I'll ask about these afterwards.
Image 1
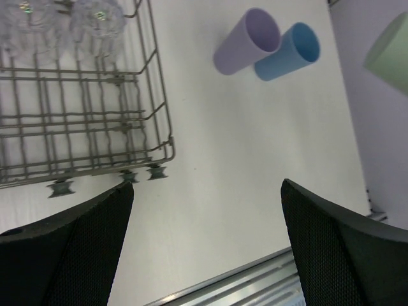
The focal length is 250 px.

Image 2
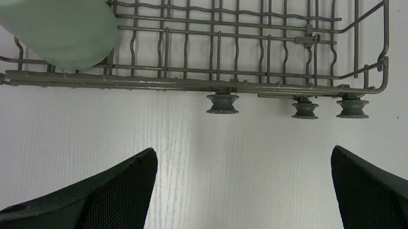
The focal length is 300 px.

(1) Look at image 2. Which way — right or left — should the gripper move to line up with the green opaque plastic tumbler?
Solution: Left.
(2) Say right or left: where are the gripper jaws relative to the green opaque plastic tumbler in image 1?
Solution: Left.
